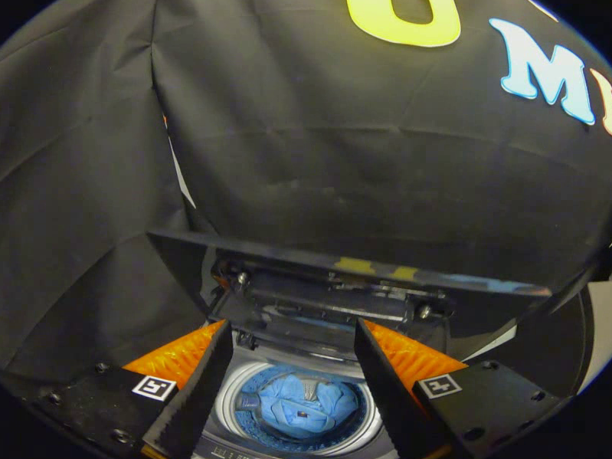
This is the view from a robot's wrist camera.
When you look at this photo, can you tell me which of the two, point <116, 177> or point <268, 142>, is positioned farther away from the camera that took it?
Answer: Point <268, 142>
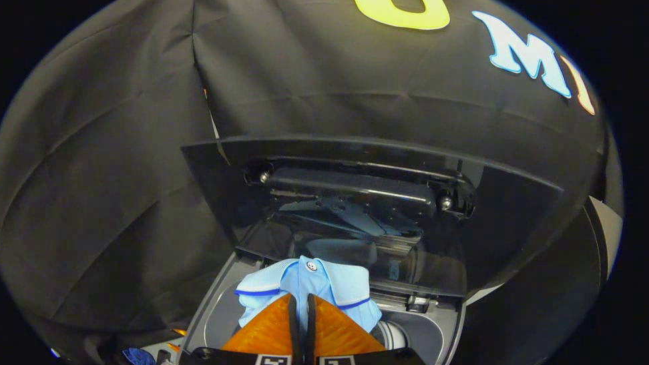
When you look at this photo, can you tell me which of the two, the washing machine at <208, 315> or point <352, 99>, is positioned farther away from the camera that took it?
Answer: Point <352, 99>
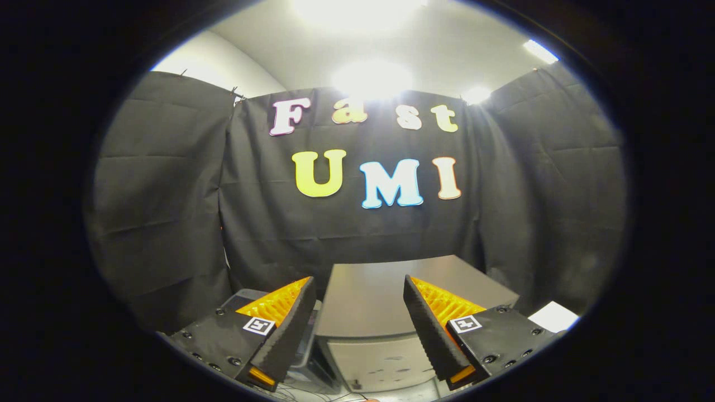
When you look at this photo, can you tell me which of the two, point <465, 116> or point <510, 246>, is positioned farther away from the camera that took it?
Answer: Point <465, 116>
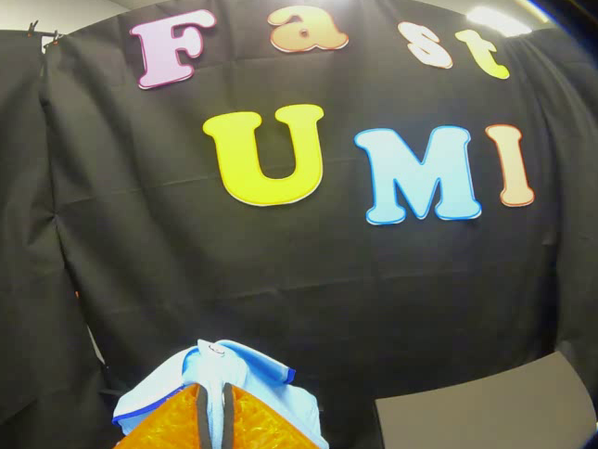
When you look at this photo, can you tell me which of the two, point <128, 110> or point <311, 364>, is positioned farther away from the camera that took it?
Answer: Point <311, 364>
